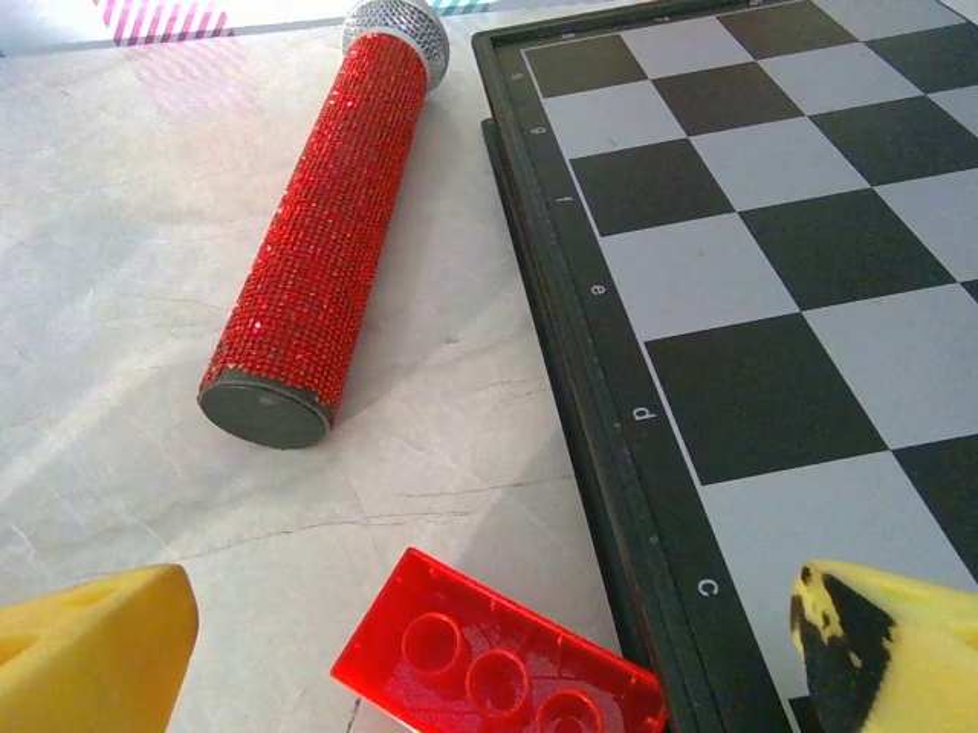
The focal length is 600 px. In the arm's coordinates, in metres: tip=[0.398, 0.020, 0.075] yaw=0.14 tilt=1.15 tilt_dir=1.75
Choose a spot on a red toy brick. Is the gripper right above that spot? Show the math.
Red toy brick: at (443, 642)
Where the gripper would land: (508, 661)
Offset right in the image ≈ -0.014 m
Offset up in the image ≈ 0.005 m
Image right, in the arm's axes = (cos(yaw), sin(yaw)) = (cos(0.14), sin(0.14)) = (0.990, 0.140)
Image up, in the arm's axes = (-sin(yaw), cos(yaw)) = (-0.140, 0.990)
Move = offset right * image right + offset up * image up = -0.014 * (0.990, 0.140) + 0.005 * (-0.140, 0.990) = (-0.015, 0.003) m
Goal = tip + move = (0.398, 0.020) + (-0.015, 0.003) = (0.383, 0.023) m
Length of the move = sqrt((-0.015)^2 + 0.003^2) = 0.015 m
Lined up (within 0.02 m)? 0.015 < 0.02, so yes
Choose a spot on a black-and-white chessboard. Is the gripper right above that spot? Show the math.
Black-and-white chessboard: at (795, 245)
Where the gripper would land: (508, 661)
Offset right in the image ≈ 0.081 m
Offset up in the image ≈ 0.097 m
Image right, in the arm's axes = (cos(yaw), sin(yaw)) = (cos(0.14), sin(0.14)) = (0.990, 0.140)
Image up, in the arm's axes = (-sin(yaw), cos(yaw)) = (-0.140, 0.990)
Move = offset right * image right + offset up * image up = 0.081 * (0.990, 0.140) + 0.097 * (-0.140, 0.990) = (0.067, 0.107) m
Goal = tip + move = (0.398, 0.020) + (0.067, 0.107) = (0.465, 0.127) m
Length of the move = sqrt(0.067^2 + 0.107^2) = 0.126 m
Lined up (within 0.02 m)? 0.126 >= 0.02, so no
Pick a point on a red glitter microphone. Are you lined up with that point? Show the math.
Red glitter microphone: at (329, 229)
Where the gripper would land: (508, 661)
Offset right in the image ≈ -0.055 m
Offset up in the image ≈ 0.129 m
Image right, in the arm's axes = (cos(yaw), sin(yaw)) = (cos(0.14), sin(0.14)) = (0.990, 0.140)
Image up, in the arm's axes = (-sin(yaw), cos(yaw)) = (-0.140, 0.990)
Move = offset right * image right + offset up * image up = -0.055 * (0.990, 0.140) + 0.129 * (-0.140, 0.990) = (-0.073, 0.120) m
Goal = tip + move = (0.398, 0.020) + (-0.073, 0.120) = (0.325, 0.140) m
Length of the move = sqrt((-0.073)^2 + 0.120^2) = 0.140 m
Lined up (within 0.02 m)? 0.140 >= 0.02, so no
